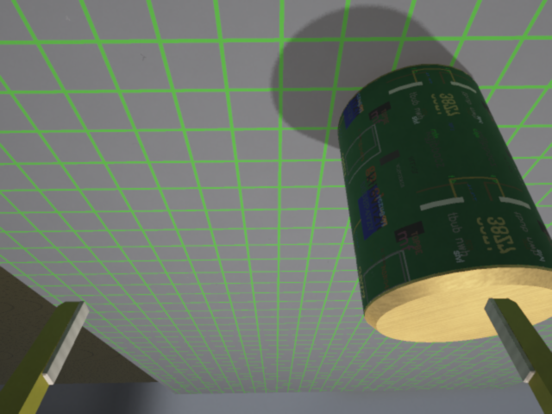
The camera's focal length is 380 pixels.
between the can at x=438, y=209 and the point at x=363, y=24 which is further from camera The point at x=363, y=24 lies farther out.
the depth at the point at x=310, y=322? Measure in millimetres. Looks like 500 millimetres.
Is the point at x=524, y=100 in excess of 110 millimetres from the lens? yes
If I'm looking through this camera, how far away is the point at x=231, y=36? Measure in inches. Depth: 6.6 inches.
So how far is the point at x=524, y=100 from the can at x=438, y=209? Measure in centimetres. They're about 11.3 centimetres apart.
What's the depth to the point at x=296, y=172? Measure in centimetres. Close to 24.5 centimetres.
